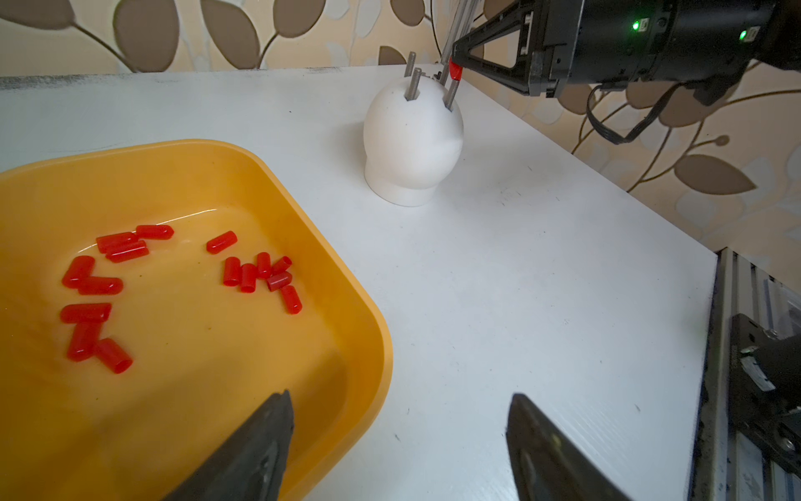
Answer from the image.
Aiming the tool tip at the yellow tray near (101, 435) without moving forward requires 16.8 cm left and 7.0 cm down.
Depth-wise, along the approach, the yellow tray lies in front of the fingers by 3.3 cm.
